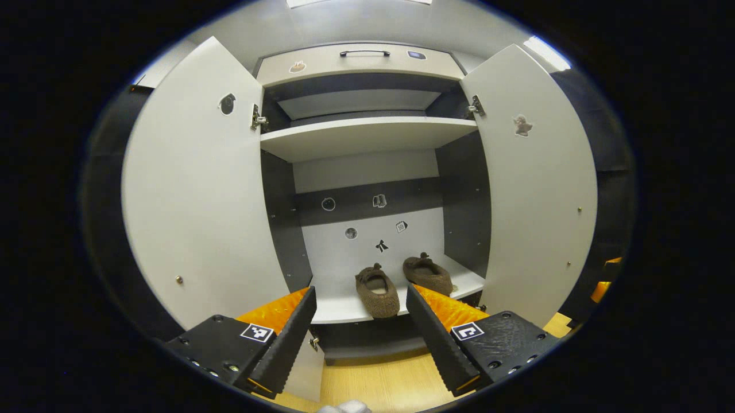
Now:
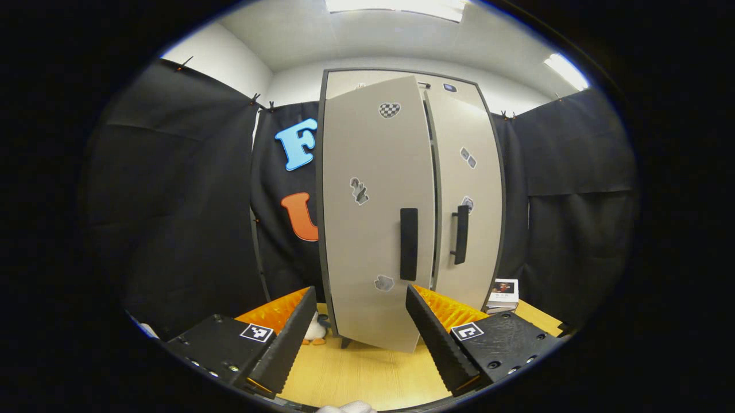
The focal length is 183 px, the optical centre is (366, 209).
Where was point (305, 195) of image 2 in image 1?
hidden
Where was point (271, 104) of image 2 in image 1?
hidden
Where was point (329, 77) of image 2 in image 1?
[263, 62]
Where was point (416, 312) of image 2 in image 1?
on the gripper
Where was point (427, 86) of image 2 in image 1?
[385, 54]
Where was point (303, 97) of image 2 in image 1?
hidden
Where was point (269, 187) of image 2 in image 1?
hidden
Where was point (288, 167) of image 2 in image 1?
hidden
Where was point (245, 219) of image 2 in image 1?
hidden
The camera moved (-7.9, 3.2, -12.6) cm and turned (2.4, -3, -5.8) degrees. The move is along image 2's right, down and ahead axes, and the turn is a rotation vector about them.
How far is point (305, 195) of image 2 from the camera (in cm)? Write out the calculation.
Same point in image 1: hidden, so can't triangulate
Depth: about 88.2 cm
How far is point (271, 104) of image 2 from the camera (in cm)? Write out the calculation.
Same point in image 1: hidden, so can't triangulate
Depth: about 83.7 cm
